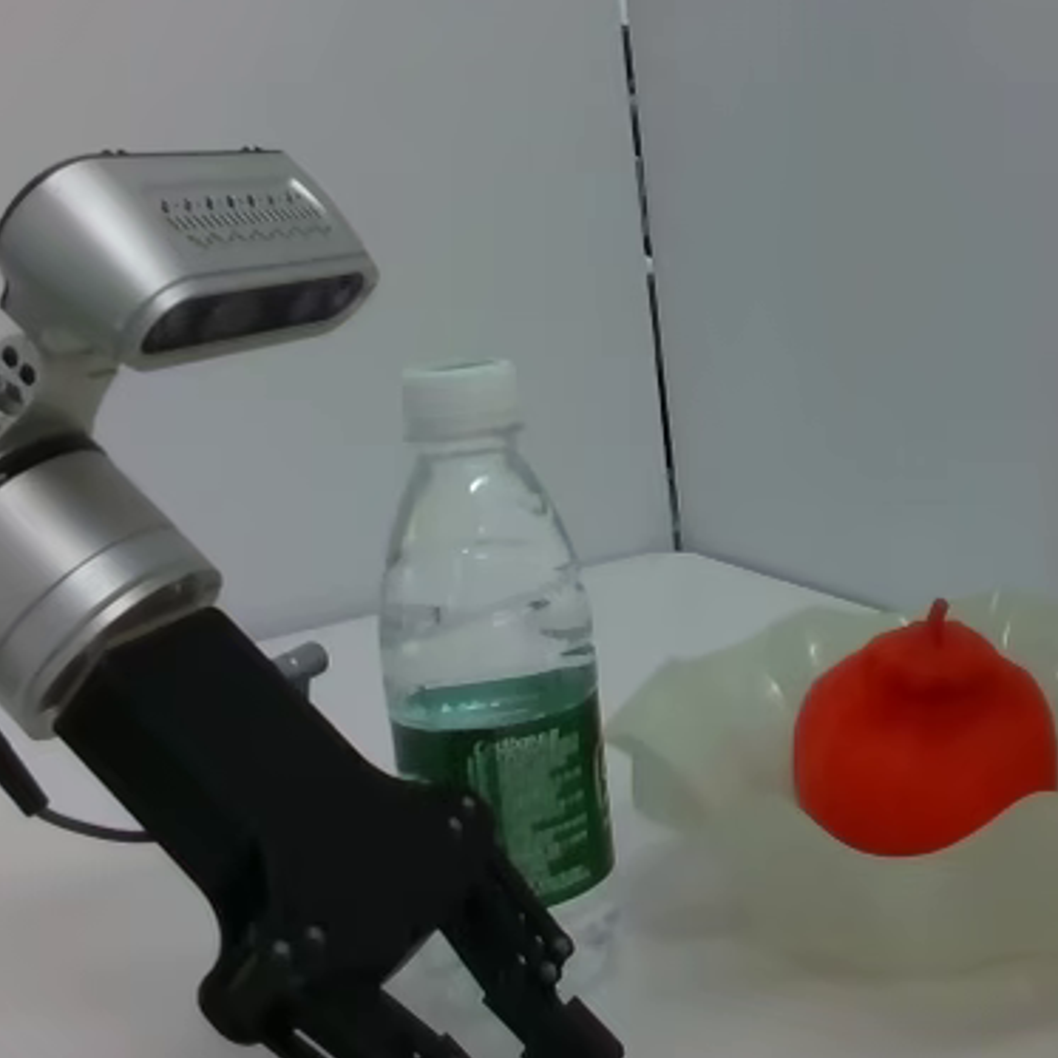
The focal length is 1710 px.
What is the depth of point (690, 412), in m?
0.969
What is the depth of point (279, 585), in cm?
90.0
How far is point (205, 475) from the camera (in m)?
0.876
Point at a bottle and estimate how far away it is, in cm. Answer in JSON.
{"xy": [483, 605], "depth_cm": 47.1}
